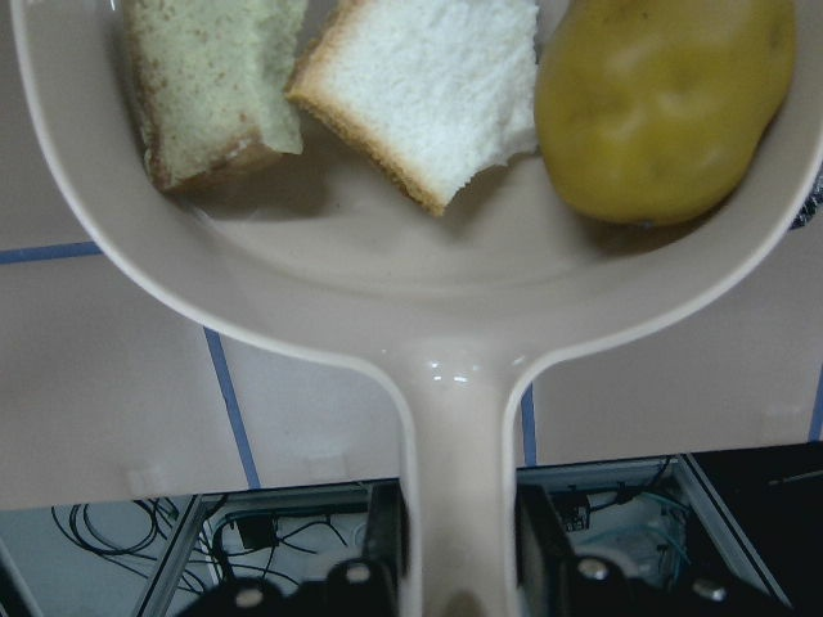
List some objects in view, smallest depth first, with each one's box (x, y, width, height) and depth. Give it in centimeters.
- yellow potato: [535, 0, 261, 225], 17.1 cm
- white bread piece: [125, 0, 181, 192], 19.2 cm
- white bread piece: [287, 0, 251, 216], 20.2 cm

